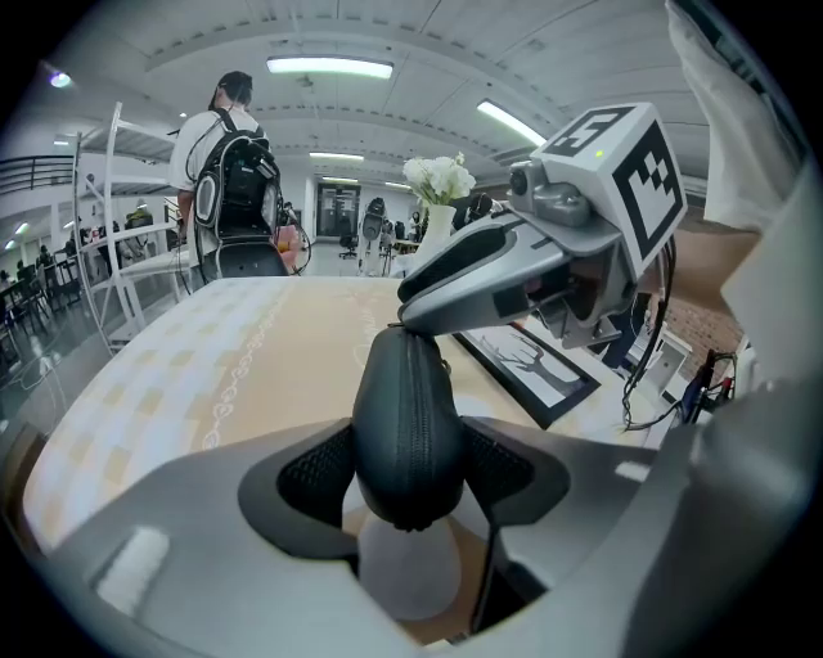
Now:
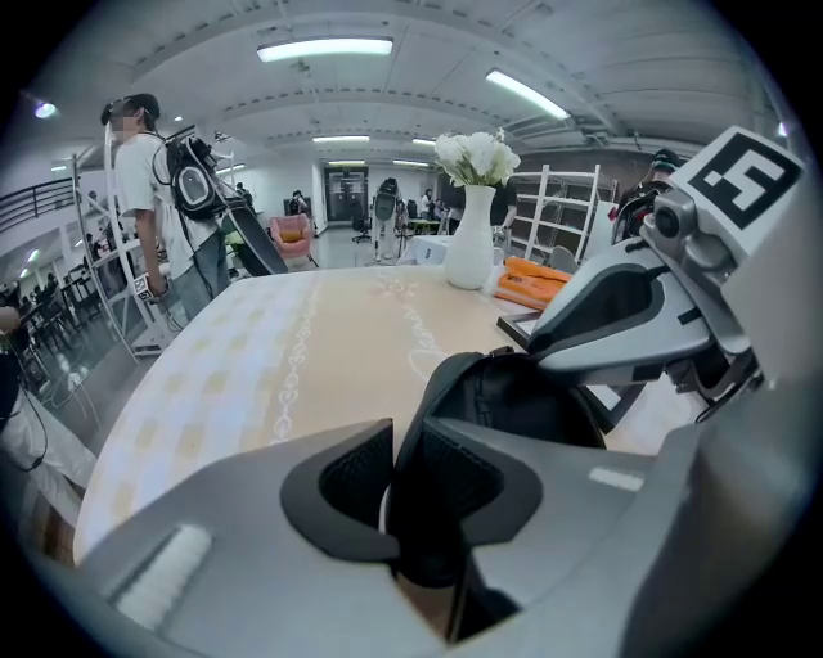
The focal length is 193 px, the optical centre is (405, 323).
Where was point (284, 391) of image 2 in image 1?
[237, 368]
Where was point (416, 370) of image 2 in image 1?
[357, 361]
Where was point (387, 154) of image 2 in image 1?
[379, 176]
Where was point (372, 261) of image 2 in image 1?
[351, 275]
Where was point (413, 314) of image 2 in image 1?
[369, 317]
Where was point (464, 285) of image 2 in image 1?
hidden
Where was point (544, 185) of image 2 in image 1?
hidden
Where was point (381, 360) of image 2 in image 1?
[327, 351]
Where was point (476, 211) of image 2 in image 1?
[437, 229]
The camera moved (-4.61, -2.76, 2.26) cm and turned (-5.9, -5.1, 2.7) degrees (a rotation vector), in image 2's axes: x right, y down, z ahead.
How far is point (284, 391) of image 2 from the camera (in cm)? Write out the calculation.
In image 1: (237, 368)
Lens distortion: too large to triangulate
Depth ~ 16.8 cm
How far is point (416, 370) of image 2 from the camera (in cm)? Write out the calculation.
In image 1: (357, 361)
Lens distortion: small
With the camera's turn undone = (357, 361) rotated by (5.9, 5.1, -2.7) degrees = (377, 342)
Disparity in x = 377 - 416 = -39 px
Pixels from centre = 377 - 405 = -28 px
Depth = (focal length * move right - pixels from centre * move ahead) / disparity = (193 * (-4.61) - (-28) * 2.26) / (-39) = (-889.73 - (-63.28)) / (-39) = -826.45 / (-39) = 21.2 cm
